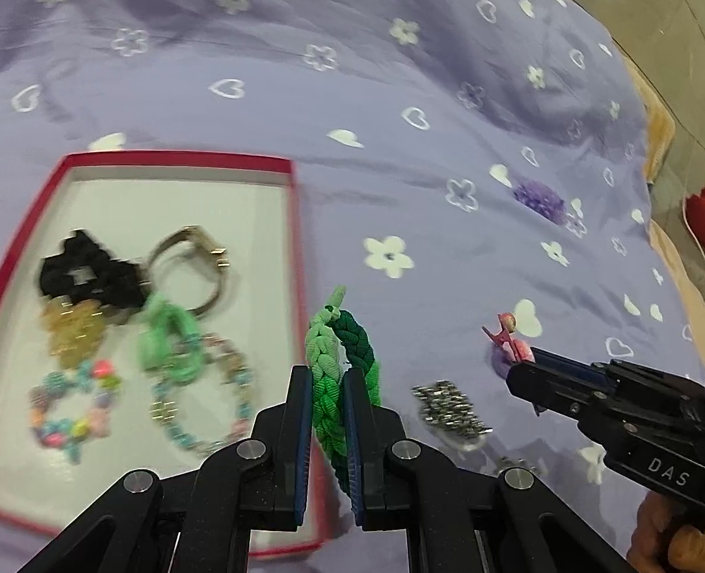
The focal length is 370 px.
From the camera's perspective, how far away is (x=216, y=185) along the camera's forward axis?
0.970 ft

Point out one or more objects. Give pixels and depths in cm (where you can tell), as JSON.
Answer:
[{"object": "braided green bracelet", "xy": [340, 364]}, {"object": "red tray", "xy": [292, 226], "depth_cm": 26.6}, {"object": "gold-toned band", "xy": [199, 265]}, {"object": "light green hair tie", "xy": [169, 340]}, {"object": "silver chain", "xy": [448, 409]}, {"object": "black scrunchie", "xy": [89, 274], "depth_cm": 20.2}]

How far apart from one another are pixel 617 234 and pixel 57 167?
900 millimetres

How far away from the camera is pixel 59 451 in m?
0.14

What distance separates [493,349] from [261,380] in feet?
0.61

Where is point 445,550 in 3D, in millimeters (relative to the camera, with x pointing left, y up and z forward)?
(-17, -46, 52)

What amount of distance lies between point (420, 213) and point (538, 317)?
155 mm

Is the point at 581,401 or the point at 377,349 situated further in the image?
the point at 377,349

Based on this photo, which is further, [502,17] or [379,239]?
[502,17]

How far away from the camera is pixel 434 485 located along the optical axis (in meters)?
0.07

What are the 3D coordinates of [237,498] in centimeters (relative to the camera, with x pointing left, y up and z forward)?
(2.2, -4.2, 6.2)

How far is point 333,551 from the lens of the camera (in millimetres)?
156

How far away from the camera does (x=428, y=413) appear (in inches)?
9.15

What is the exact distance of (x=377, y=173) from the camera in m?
0.36

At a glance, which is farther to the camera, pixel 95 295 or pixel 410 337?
pixel 410 337

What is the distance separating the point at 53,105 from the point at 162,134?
5.55 inches

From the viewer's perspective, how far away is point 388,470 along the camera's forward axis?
7.7 centimetres

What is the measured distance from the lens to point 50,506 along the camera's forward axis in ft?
0.39
